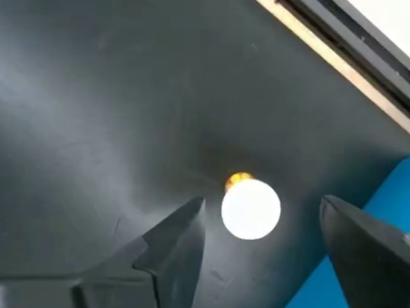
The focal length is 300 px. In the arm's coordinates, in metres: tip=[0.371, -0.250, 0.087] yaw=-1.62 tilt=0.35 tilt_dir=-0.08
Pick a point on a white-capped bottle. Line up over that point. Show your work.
White-capped bottle: pixel (250, 209)
Going straight down, the gripper lands at: (263, 199)
Gap right in the image ≈ -0.006 m
Gap up in the image ≈ -0.004 m
Image right, in the arm's axes = (cos(yaw), sin(yaw)) = (cos(-1.62), sin(-1.62)) = (-0.049, -0.999)
Image up, in the arm's axes = (-sin(yaw), cos(yaw)) = (0.999, -0.049)
Move = gap right * image right + gap up * image up = -0.006 * (-0.049, -0.999) + (-0.004) * (0.999, -0.049) = (-0.004, 0.006) m
Goal = tip + move = (0.371, -0.250) + (-0.004, 0.006) = (0.367, -0.244) m
Length of the move = sqrt((-0.004)^2 + 0.006^2) = 0.007 m
Lined up before moving (within 0.02 m)? 0.007 < 0.02, so yes
